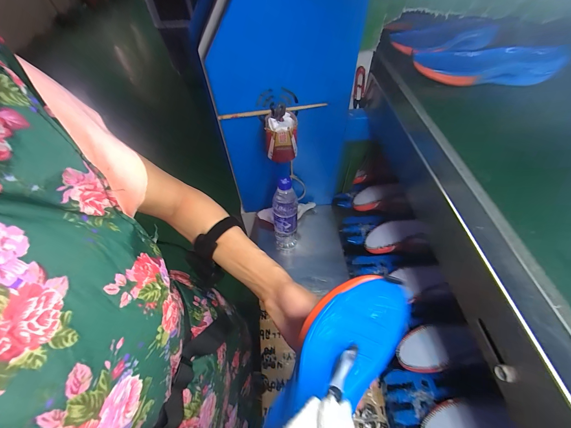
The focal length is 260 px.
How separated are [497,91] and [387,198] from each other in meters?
0.359

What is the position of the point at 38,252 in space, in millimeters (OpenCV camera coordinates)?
(-149, 23, 154)

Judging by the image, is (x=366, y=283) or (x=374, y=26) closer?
(x=366, y=283)

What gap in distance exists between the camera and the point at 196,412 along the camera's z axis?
303mm

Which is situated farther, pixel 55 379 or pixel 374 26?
pixel 374 26

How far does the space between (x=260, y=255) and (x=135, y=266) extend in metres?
0.188

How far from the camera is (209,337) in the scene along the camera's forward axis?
0.344 meters

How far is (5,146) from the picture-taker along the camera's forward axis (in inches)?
5.68

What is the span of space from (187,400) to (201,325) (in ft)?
0.288

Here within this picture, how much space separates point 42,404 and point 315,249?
26.81 inches

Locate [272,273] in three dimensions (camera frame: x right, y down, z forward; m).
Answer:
(-0.018, 0.082, 0.354)

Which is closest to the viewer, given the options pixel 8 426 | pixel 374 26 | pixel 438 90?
pixel 8 426

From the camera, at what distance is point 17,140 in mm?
148

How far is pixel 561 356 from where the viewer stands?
0.221 metres

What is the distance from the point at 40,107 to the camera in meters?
0.162

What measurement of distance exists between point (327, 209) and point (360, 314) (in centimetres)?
52.0

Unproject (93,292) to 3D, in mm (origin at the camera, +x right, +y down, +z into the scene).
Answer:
(-131, 53, 174)

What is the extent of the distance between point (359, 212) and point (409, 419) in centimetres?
51.1

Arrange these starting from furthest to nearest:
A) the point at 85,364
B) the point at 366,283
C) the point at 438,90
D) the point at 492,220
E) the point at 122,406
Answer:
the point at 438,90 → the point at 492,220 → the point at 366,283 → the point at 122,406 → the point at 85,364

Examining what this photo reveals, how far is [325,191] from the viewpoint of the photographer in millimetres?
753

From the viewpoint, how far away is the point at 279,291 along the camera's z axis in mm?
338

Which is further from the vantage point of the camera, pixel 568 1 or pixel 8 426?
pixel 568 1

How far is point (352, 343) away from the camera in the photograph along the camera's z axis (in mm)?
284
